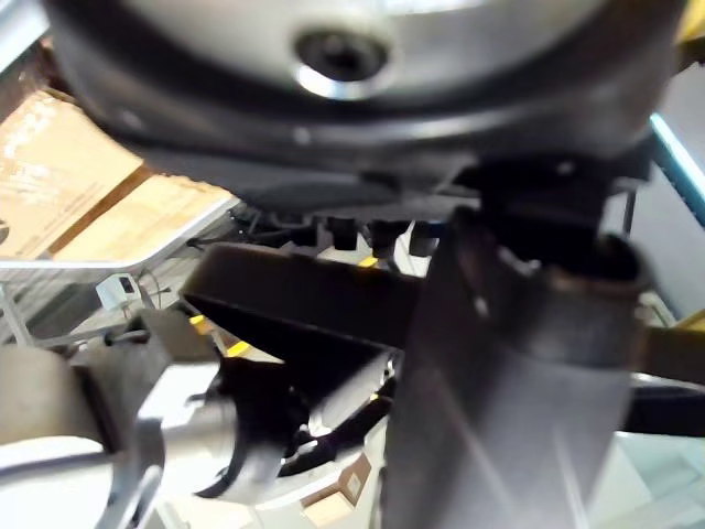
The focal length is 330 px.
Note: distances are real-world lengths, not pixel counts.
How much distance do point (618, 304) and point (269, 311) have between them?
4.38 inches

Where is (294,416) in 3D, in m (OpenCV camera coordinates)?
(-0.040, 0.070, 0.177)

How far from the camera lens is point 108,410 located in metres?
0.14

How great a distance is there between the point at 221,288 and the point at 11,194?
42.7 cm

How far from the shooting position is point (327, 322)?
0.12 m

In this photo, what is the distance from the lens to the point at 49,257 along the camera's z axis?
0.51 meters

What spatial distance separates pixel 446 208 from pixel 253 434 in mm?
154

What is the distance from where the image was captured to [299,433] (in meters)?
0.18

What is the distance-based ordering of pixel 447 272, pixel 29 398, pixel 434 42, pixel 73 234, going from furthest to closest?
pixel 73 234 → pixel 29 398 → pixel 447 272 → pixel 434 42

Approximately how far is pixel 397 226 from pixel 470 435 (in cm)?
8.6

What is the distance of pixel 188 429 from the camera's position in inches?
5.92

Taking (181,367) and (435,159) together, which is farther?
(181,367)

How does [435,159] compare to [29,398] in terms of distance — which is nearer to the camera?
[435,159]

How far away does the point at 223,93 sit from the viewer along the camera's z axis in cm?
4.6

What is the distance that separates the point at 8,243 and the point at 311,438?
52.7 cm

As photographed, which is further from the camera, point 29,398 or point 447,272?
point 29,398

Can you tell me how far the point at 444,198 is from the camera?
6.3 cm

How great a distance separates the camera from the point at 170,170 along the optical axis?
0.06 meters

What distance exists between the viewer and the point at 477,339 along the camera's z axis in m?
0.06

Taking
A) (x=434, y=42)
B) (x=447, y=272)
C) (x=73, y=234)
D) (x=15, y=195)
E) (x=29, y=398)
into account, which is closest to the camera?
(x=434, y=42)

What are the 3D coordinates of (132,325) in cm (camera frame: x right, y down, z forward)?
(-10.9, 1.9, 15.3)

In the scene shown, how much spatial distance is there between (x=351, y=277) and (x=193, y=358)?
7.6 centimetres

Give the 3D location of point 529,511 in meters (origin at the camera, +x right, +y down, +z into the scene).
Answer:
(0.030, 0.042, 0.062)
